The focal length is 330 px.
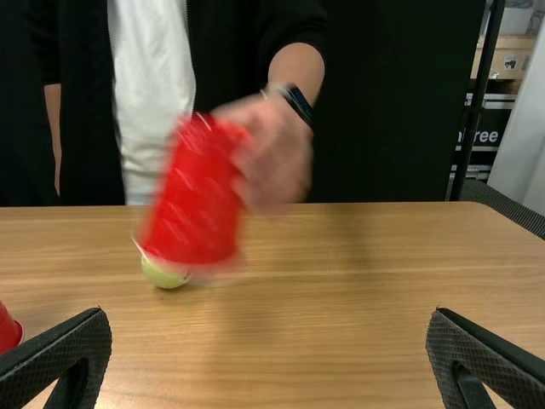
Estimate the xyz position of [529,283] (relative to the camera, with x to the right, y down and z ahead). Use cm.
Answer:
(33.2, 9.8, 41.3)

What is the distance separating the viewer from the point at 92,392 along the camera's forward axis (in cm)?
8.6

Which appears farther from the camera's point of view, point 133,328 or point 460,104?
point 460,104

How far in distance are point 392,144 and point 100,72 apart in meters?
0.655

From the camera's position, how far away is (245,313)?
36.4 cm

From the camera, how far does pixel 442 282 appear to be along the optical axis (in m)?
0.416

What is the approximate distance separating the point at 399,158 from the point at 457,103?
0.184 m

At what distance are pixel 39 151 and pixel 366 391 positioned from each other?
756 mm

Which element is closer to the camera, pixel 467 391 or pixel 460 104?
pixel 467 391

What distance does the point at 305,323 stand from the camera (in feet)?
1.149

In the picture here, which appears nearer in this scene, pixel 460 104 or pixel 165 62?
pixel 165 62

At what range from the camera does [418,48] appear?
0.737m

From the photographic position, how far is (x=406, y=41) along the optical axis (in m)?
0.732

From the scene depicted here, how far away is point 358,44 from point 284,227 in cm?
46.7

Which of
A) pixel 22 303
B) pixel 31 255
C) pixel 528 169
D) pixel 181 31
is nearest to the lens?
pixel 22 303

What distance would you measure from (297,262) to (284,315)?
109mm

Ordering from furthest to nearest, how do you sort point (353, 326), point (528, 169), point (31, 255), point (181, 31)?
1. point (528, 169)
2. point (181, 31)
3. point (31, 255)
4. point (353, 326)

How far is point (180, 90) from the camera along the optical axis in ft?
1.955

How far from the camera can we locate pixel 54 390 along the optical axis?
8.1 centimetres

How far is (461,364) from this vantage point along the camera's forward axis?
3.08 inches

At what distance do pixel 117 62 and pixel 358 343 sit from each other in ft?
1.869

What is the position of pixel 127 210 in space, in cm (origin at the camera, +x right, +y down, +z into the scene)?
(-25.9, 0.8, 61.2)

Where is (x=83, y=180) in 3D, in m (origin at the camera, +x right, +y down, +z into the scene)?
(-0.368, -0.052, 0.656)
